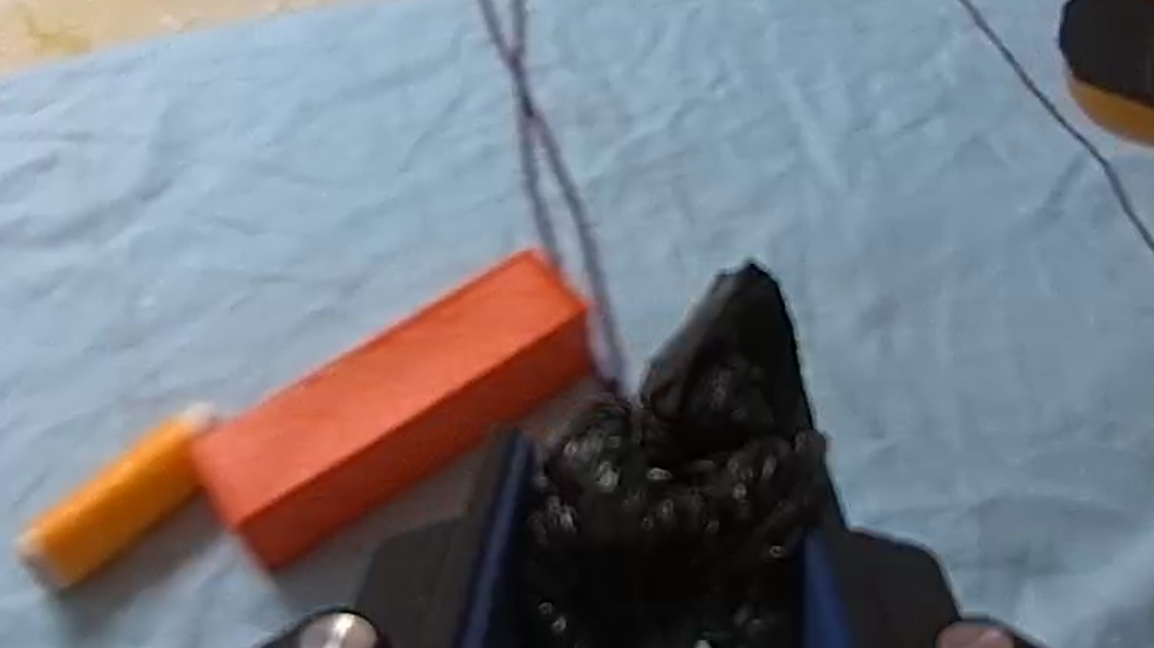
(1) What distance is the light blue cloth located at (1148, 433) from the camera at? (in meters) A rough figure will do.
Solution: 0.22 m.
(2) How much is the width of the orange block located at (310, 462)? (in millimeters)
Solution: 31 mm.
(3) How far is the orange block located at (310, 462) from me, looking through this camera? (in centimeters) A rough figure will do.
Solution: 18 cm.
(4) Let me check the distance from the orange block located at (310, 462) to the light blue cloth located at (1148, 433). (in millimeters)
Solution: 197 mm.
